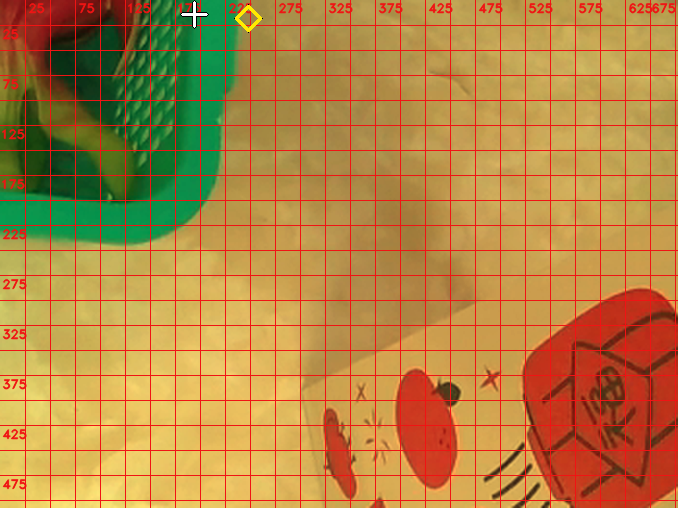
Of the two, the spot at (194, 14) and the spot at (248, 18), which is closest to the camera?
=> The spot at (194, 14) is closer to the camera.
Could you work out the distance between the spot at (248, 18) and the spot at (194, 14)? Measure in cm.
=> Somewhere around 14 cm.
